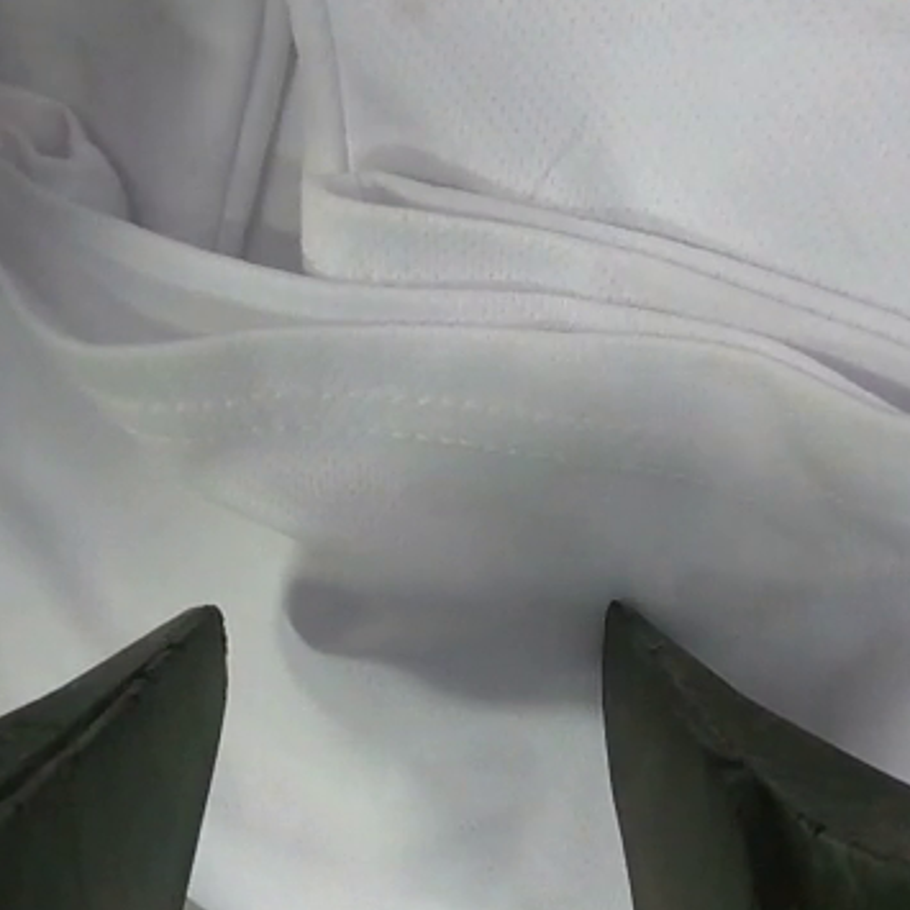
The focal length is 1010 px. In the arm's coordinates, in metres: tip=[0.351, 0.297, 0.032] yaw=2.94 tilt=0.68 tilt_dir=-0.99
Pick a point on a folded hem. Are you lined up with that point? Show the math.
Folded hem: at (634, 455)
Spot straight below the gripper: (433, 616)
Offset right in the picture ≈ 0.029 m
Offset up in the picture ≈ 0.032 m
Picture right, in the arm's axes = (cos(yaw), sin(yaw)) = (cos(2.94), sin(2.94)) = (-0.980, 0.200)
Picture up, in the arm's axes = (-sin(yaw), cos(yaw)) = (-0.200, -0.980)
Move = offset right × picture right + offset up × picture up = 0.029 × (-0.980, 0.200) + 0.032 × (-0.200, -0.980) = (-0.035, -0.026) m
Goal = tip + move = (0.351, 0.297) + (-0.035, -0.026) = (0.316, 0.271) m
Distance to move = √((-0.035)² + (-0.026)²) = 0.044 m
Lined up (within 0.02 m)? 0.044 ≥ 0.02, so no
